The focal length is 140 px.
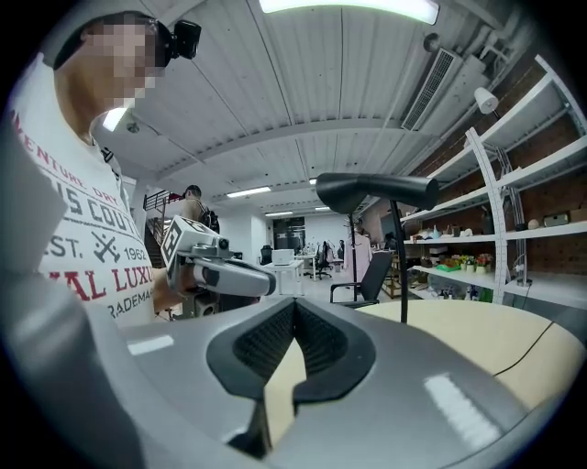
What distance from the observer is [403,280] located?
0.185 metres

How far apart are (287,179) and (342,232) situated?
2461 mm

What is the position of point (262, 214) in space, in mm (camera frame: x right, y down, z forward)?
(-1316, -675, 5293)

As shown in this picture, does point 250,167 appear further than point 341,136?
Yes

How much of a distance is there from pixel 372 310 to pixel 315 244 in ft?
13.374

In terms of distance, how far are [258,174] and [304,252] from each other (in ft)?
8.801

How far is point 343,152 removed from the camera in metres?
2.539

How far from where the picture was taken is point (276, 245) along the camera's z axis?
16.492 feet

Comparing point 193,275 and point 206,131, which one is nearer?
point 193,275

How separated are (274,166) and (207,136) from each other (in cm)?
153.8

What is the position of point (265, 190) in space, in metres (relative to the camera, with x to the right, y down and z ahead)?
(-0.757, -1.031, 3.264)

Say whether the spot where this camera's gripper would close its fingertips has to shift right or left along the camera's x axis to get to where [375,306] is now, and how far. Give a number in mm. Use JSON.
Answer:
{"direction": "right", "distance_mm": 433}

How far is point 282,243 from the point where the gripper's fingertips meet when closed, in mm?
4927

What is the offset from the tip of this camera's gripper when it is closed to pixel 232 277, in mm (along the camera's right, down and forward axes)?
(-66, -1, 39)

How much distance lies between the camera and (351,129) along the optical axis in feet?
5.457

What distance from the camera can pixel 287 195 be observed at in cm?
449.1

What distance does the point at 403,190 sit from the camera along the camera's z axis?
18.1 centimetres

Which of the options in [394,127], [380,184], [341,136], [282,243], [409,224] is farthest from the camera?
[282,243]

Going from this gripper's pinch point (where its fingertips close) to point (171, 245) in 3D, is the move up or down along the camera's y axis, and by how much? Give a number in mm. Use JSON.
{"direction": "up", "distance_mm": 34}

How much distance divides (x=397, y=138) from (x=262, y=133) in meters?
2.416

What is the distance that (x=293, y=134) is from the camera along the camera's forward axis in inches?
70.69

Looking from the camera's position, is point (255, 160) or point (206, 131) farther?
point (255, 160)

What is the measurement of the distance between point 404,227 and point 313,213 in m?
2.863

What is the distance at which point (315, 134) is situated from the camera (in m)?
1.800

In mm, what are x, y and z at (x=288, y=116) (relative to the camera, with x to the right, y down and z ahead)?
(-115, -1673, 1659)

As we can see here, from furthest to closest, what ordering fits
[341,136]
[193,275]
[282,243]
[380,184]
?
[282,243], [341,136], [380,184], [193,275]

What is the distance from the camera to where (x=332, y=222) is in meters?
4.602
